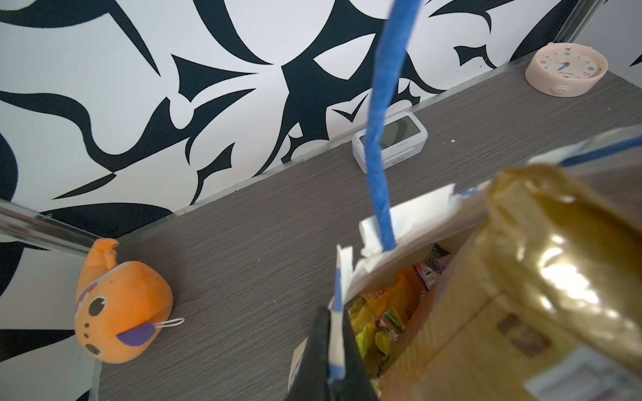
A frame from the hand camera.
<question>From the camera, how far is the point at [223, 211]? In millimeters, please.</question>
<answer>Approximately 460 mm.</answer>
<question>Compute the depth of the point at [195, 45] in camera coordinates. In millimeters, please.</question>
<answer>311 mm from the camera.</answer>
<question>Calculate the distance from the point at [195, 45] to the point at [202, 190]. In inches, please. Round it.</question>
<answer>11 in</answer>
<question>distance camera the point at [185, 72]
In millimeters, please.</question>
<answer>It's 330 mm away.</answer>
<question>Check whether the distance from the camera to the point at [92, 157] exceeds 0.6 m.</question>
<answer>nope</answer>
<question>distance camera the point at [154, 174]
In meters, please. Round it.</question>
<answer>It's 0.42 m away.</answer>
